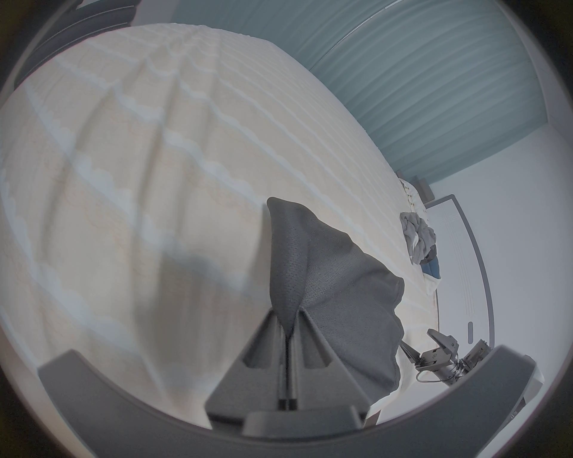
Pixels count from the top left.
The photo places the spot at pixel x=294, y=120 at a depth of 25.6 cm.
Measured point to point, the spot at pixel x=153, y=315 and the spot at pixel x=294, y=120 are 33.5 cm apart.
From the lens, the spot at pixel x=424, y=232 is about 51.4 cm away.
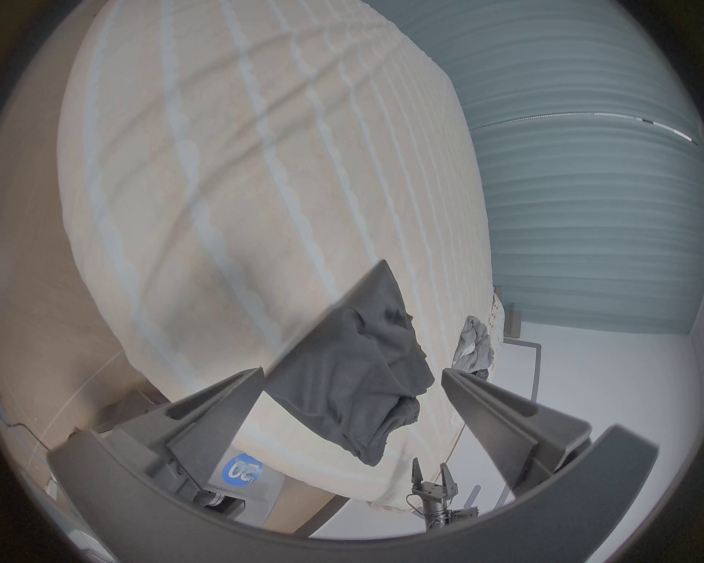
The photo places the spot at pixel x=384, y=343 at a depth of 21.4 cm.
Measured point to point, the spot at pixel x=519, y=246 and the spot at pixel x=252, y=385 are 180.0 cm apart.
From the lens, the spot at pixel x=519, y=246 is about 118.3 cm away.
